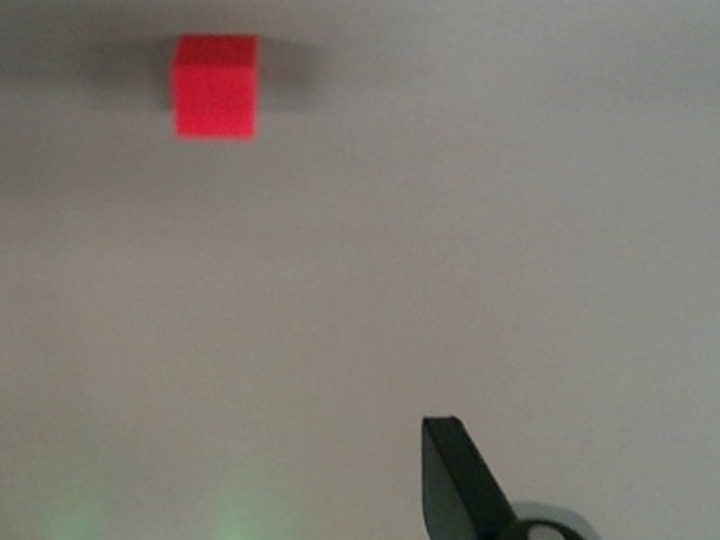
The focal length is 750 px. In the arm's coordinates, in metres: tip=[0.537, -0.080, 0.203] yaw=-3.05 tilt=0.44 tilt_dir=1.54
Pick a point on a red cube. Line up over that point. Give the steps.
Red cube: at (215, 66)
Going straight down, the gripper lands at: (244, 81)
Error right in the picture ≈ -0.011 m
Error up in the picture ≈ 0.006 m
Picture right, in the arm's axes = (cos(yaw), sin(yaw)) = (cos(-3.05), sin(-3.05)) = (-0.996, -0.091)
Picture up, in the arm's axes = (-sin(yaw), cos(yaw)) = (0.091, -0.996)
Move = error right × picture right + error up × picture up = -0.011 × (-0.996, -0.091) + 0.006 × (0.091, -0.996) = (0.012, -0.005) m
New position = tip + move = (0.537, -0.080) + (0.012, -0.005) = (0.549, -0.085) m
Distance to move = √(0.012² + (-0.005)²) = 0.013 m
Lined up already (within 0.02 m)? 0.013 < 0.02, so yes
